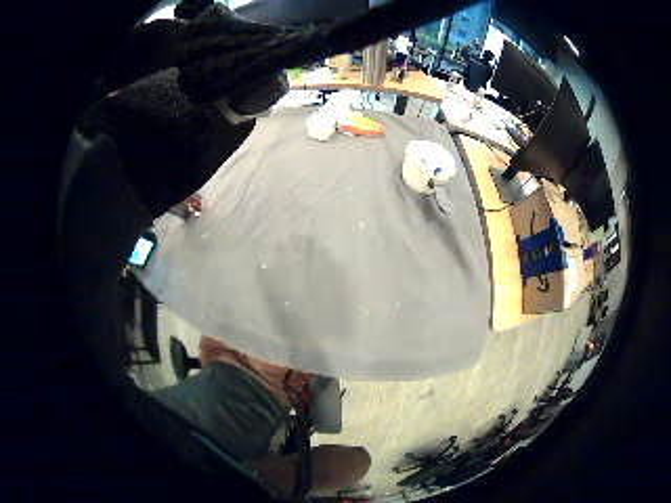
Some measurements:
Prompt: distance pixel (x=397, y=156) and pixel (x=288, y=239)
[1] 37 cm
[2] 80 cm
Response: 1

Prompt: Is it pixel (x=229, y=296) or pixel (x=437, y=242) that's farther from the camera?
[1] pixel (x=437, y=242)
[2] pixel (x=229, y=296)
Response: 1

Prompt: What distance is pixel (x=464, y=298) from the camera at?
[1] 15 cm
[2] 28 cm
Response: 2

